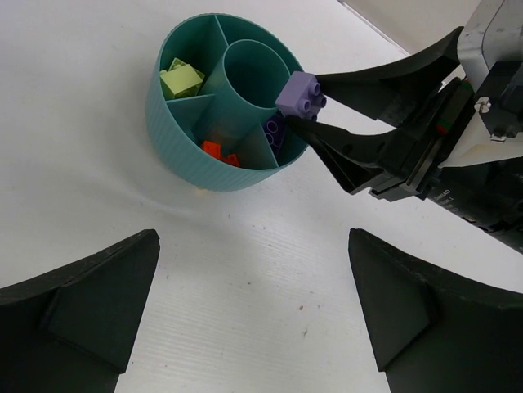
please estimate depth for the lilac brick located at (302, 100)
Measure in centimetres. 24.0 cm
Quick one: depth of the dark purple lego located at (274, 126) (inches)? 13.3 in
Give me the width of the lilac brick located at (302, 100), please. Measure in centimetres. 3.4 cm
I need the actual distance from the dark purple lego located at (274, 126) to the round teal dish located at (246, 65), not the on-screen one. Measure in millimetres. 76 mm
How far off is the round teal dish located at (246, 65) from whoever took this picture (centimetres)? 28.2 cm
